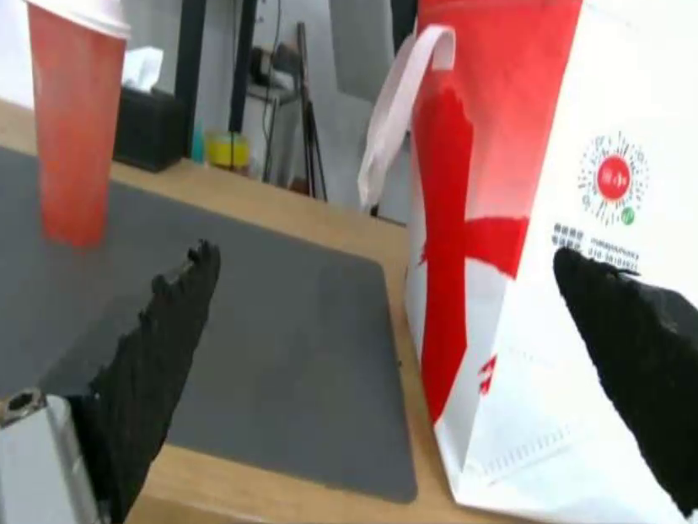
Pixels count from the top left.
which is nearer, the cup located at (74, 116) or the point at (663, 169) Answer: point at (663, 169)
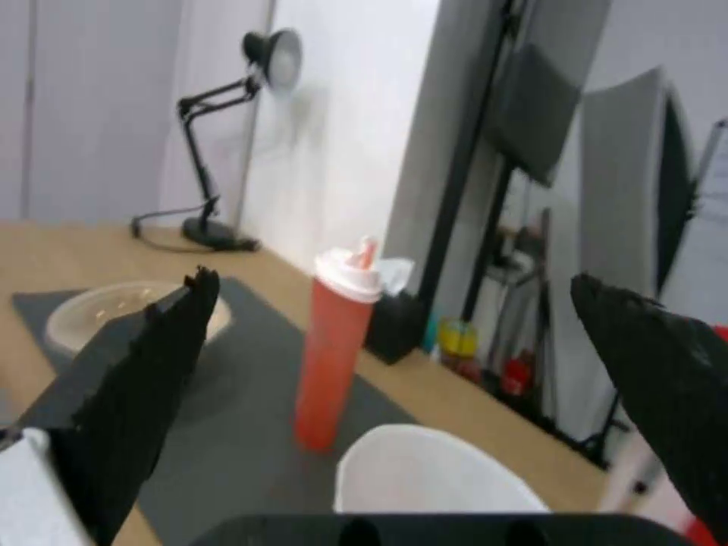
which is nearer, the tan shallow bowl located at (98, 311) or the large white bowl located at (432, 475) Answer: large white bowl
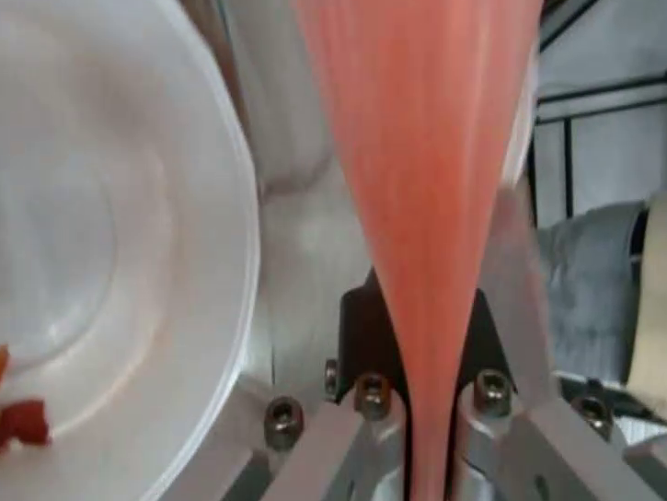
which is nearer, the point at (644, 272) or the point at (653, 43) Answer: point at (644, 272)
